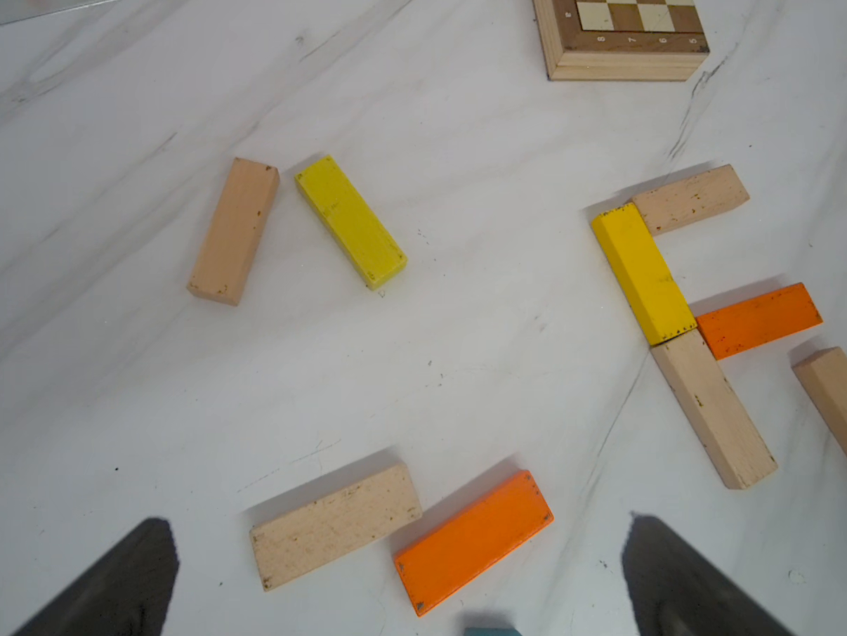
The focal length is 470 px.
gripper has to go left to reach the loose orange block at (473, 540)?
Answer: No.
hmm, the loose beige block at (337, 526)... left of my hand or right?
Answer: Left.
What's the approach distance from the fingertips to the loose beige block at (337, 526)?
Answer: 10.7cm more.
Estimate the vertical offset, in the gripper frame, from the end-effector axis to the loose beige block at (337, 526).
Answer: Move the gripper 13.6cm down.
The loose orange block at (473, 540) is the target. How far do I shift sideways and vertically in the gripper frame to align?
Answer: You'd move 3.8cm to the right and 14.6cm down.
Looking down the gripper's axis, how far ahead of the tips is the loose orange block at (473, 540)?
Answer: Looks like 10.7cm.
